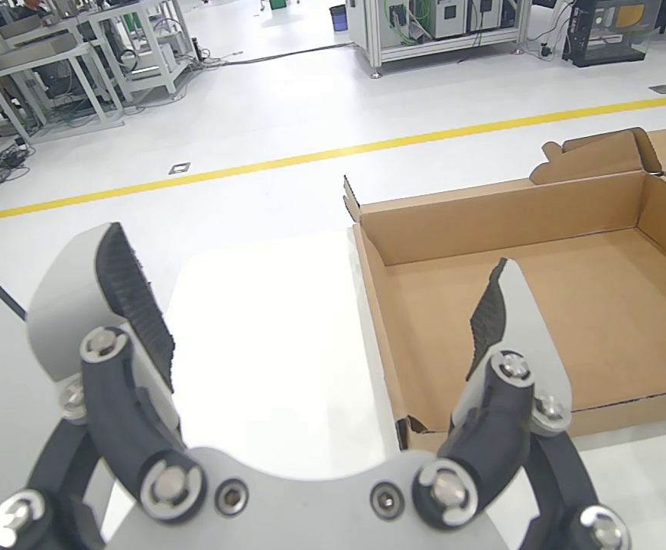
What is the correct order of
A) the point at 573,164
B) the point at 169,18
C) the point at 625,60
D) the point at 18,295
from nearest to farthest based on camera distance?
the point at 573,164
the point at 18,295
the point at 625,60
the point at 169,18

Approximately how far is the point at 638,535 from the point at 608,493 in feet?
0.089

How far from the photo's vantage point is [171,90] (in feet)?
10.099

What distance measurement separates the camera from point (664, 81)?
84.90 inches

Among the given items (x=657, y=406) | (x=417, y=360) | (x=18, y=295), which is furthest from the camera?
(x=18, y=295)

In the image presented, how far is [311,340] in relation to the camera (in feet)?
1.224

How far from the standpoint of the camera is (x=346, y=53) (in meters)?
3.332

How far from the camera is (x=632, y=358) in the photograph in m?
0.311

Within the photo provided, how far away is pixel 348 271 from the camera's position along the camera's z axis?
1.415 feet

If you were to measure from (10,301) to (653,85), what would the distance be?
3159mm

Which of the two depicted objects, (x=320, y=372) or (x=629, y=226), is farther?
(x=629, y=226)

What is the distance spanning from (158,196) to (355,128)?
49.01 inches

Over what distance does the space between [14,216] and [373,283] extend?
266.4 cm

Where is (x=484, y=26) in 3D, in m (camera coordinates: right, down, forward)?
(1.169, -1.896, 2.663)

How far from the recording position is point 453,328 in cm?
35.6

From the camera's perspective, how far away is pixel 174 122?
271.6 centimetres

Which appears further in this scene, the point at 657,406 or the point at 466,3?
the point at 466,3

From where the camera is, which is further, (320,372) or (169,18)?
(169,18)

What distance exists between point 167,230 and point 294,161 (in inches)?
31.37

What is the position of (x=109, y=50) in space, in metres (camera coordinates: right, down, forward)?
(-1.984, -1.993, 2.888)

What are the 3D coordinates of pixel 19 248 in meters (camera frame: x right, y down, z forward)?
(-1.691, -0.134, 1.801)

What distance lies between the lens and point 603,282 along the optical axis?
36.9cm

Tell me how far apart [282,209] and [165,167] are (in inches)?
39.99
